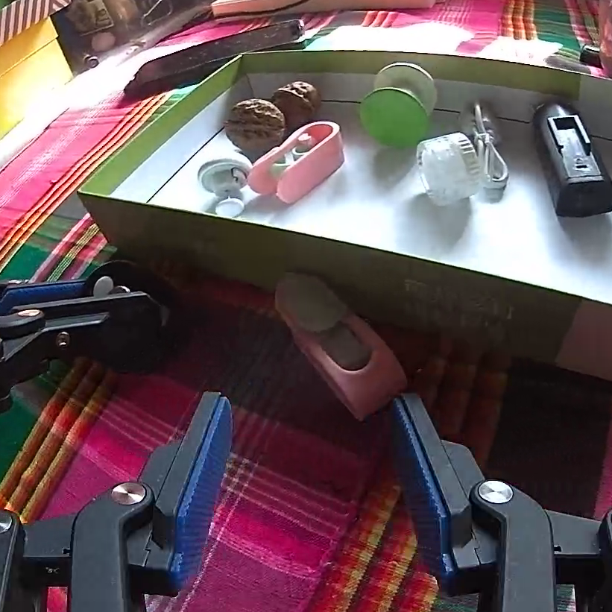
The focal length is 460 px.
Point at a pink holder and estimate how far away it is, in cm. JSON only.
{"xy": [307, 158], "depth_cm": 20.0}
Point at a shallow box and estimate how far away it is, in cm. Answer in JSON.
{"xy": [518, 259], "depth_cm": 16.0}
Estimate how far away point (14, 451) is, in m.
0.153
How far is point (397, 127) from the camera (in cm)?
20.8
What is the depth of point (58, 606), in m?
0.109
